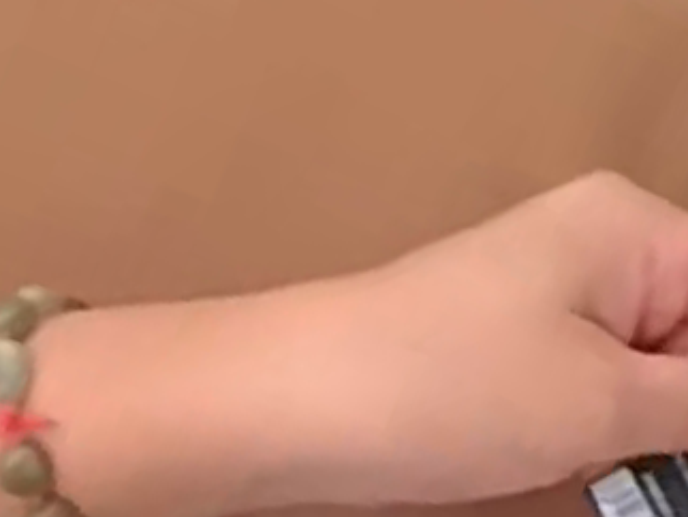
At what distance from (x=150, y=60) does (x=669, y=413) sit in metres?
0.188

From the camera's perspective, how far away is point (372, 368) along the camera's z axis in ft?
0.988

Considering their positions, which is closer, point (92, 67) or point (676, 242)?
point (676, 242)

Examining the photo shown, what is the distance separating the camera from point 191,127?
0.404m

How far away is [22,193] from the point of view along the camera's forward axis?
40.3 centimetres

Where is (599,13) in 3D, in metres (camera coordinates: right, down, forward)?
(0.070, -0.067, 0.388)

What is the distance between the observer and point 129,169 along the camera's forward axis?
1.319 feet

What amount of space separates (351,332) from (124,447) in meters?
0.052

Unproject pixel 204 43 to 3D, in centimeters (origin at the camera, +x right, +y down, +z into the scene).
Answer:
(-3.9, -6.0, 40.9)

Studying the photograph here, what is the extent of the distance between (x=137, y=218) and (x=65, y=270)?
2.3 centimetres

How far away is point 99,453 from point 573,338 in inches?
3.95

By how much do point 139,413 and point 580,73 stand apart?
159 millimetres

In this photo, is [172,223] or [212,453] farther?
[172,223]

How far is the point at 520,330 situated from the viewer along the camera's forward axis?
0.295 m

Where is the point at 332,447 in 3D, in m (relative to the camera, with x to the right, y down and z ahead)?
(-0.002, 0.039, 0.303)

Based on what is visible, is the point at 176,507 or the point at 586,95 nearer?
the point at 176,507

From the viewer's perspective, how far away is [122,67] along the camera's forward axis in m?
0.412

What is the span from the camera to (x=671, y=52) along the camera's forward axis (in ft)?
1.252

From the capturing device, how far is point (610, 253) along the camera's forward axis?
0.302 metres

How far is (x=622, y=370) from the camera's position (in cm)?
29.3
